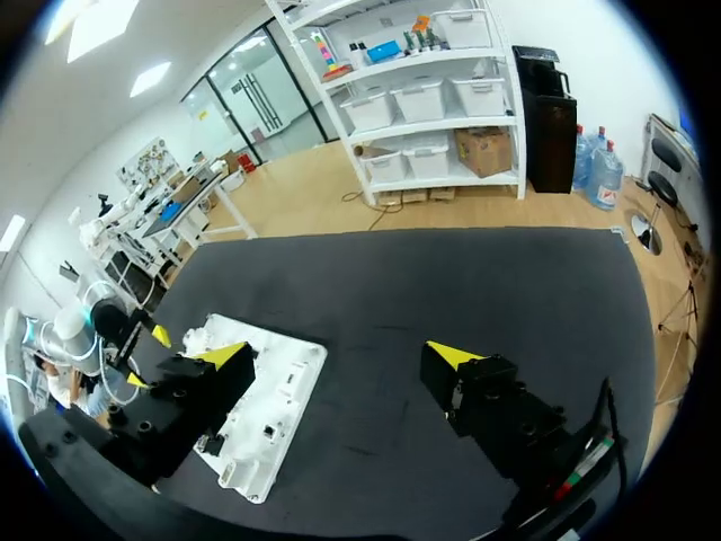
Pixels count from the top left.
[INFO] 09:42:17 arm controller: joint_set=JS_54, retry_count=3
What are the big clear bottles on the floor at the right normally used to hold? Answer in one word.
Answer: Water
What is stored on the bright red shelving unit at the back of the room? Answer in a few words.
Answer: The shelving is white; it holds bins and boxes.
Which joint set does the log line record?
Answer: JS_54
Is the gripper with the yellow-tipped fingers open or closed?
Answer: The gripper is open, with its two fingers far apart.
Can you tell if the spot at pixel (505, 248) is closer to the camera than the spot at pixel (504, 179)?
Answer: yes
Which object, the spot at pixel (341, 88) or the spot at pixel (305, 91), has more distance to the camera? Tell me briefly.
Answer: The farther one is the spot at pixel (305, 91).
what's the gap in depth from the spot at pixel (479, 334) to the spot at pixel (428, 274)
Tell me briefly.
Answer: 84 mm farther.
I'd like the distance from the camera to the board seen at (287, 378). Tell me briefly.
Answer: About 264 mm.
